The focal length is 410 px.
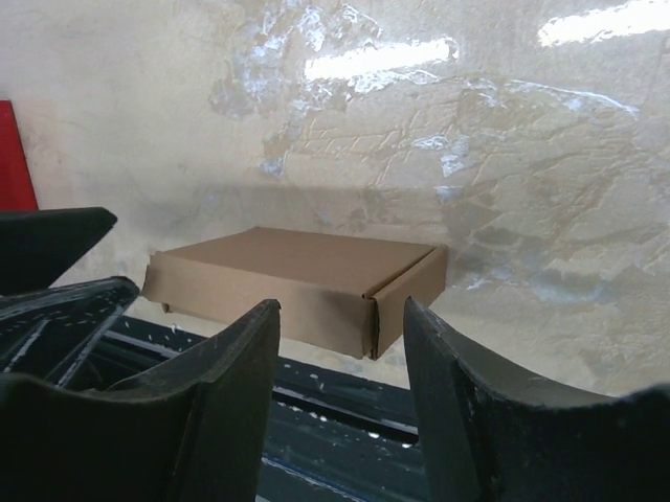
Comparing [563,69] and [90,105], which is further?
[90,105]

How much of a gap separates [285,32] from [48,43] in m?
0.249

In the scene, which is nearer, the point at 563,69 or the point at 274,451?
the point at 563,69

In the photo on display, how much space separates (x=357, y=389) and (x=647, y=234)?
7.84 inches

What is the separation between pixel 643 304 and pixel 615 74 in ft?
0.321

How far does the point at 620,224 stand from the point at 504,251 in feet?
0.163

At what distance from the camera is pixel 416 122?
20.5cm

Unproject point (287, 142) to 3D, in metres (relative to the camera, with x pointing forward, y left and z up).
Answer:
(0.249, 0.034, 0.069)

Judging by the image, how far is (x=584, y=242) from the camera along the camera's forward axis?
183 mm

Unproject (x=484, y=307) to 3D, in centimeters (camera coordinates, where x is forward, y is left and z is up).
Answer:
(21.7, -7.4, -2.7)

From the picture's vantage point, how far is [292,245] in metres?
0.227

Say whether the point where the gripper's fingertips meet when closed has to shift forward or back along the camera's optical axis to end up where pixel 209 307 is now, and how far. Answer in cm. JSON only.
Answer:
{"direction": "forward", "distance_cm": 4.5}

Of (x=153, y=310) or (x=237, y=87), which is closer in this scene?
(x=237, y=87)

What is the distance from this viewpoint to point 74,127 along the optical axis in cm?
35.8

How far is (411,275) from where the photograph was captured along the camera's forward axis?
7.05 inches

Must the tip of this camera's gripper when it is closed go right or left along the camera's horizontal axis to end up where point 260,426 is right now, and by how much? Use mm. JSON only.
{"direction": "left", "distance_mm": 21}

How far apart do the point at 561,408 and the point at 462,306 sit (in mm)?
184

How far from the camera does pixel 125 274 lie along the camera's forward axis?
1.282 ft

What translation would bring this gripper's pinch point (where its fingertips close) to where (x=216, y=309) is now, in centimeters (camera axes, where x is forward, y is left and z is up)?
(4.2, 5.8, -0.6)

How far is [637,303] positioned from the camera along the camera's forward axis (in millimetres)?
180

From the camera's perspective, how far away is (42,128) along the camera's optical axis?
0.387 m

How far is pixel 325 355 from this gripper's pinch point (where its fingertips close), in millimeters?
146

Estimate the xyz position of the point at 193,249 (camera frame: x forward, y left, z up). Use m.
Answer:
(0.219, 0.080, 0.004)

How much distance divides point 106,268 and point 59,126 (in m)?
0.137

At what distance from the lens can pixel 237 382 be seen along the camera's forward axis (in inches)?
3.51

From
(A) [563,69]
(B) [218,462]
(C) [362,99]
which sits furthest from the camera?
(C) [362,99]

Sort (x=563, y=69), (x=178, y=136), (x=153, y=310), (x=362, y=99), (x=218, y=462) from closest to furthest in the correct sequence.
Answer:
(x=218, y=462)
(x=563, y=69)
(x=362, y=99)
(x=178, y=136)
(x=153, y=310)
